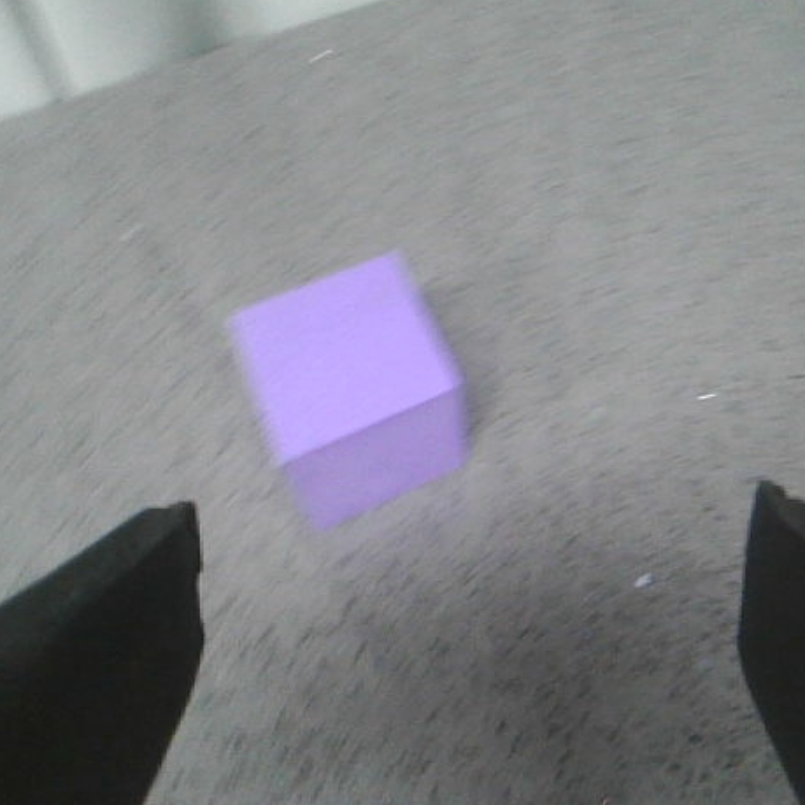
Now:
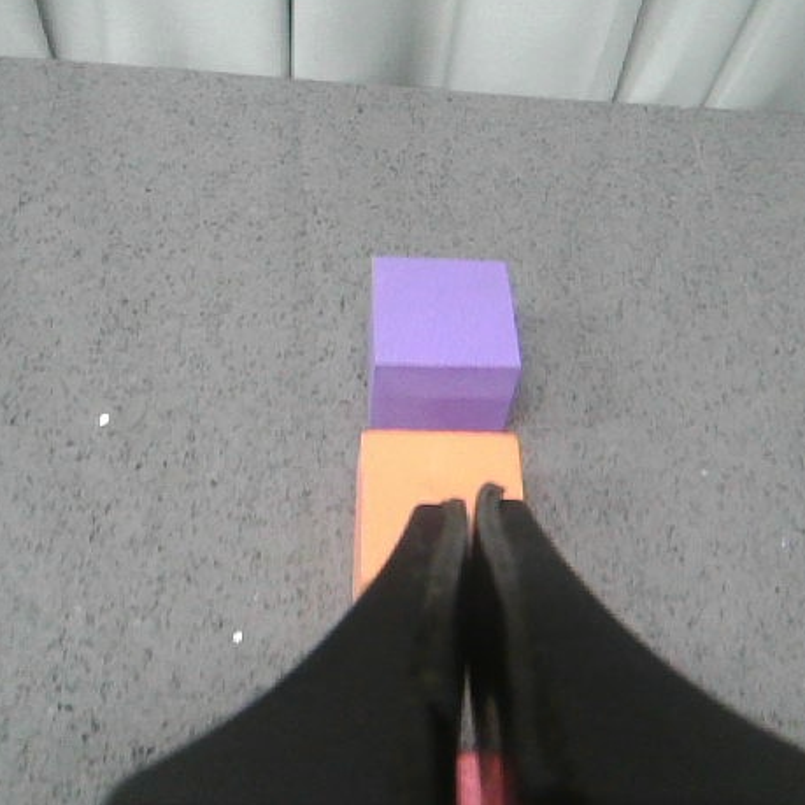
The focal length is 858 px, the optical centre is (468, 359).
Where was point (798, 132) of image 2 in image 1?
out of view
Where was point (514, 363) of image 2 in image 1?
[444, 387]
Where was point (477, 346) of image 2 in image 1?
[395, 381]
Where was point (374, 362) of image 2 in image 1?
[279, 454]
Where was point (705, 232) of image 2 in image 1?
[608, 98]
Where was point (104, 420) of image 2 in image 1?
out of view
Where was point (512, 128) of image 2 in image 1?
[345, 57]
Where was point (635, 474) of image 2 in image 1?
[633, 432]
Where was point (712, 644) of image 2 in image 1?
hidden
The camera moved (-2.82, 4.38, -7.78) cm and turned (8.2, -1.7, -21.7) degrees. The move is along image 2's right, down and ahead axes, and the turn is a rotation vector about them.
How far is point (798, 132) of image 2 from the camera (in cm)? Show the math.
In image 1: out of view, so can't triangulate
Depth by eye: about 58.2 cm
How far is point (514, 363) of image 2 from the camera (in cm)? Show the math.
In image 1: (444, 387)
Lens distortion: small
With the camera's turn undone = (444, 387) rotated by (-8.2, 1.7, 21.7) degrees = (437, 502)
Disparity in y = 502 - 363 = 139 px
Pixels from centre = 502 - 359 = 143 px
Depth = (focal length * move down - pixels from centre * move ahead) / disparity = (858 * 4.38 - 143 * (-7.78)) / 139 = (3758.04 - (-1112.54)) / 139 = 4870.58 / 139 = 35.0 cm
